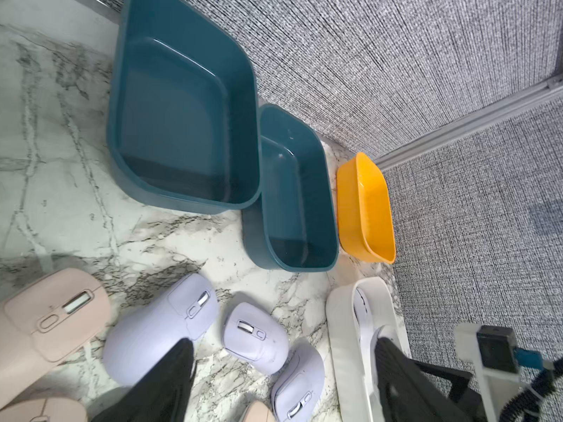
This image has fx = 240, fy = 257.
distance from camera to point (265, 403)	0.30 m
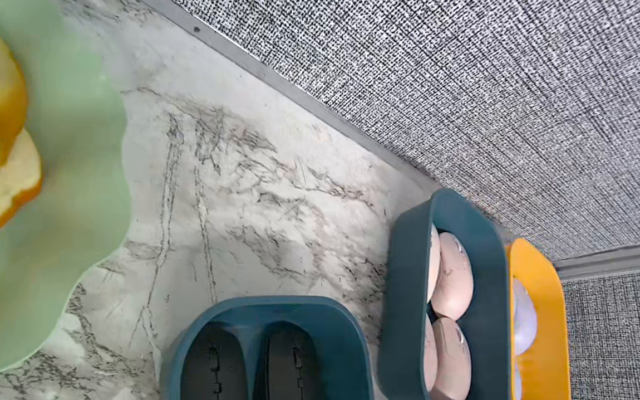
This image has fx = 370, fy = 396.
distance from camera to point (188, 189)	0.30 m
